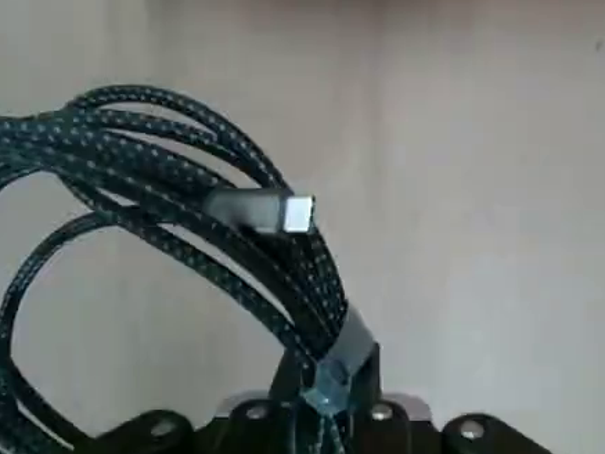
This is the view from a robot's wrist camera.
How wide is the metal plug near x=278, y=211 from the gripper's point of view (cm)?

I'd put it at 1.2 centimetres.

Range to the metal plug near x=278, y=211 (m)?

Close to 0.140 metres.

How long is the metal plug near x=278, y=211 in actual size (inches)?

1.1 inches.

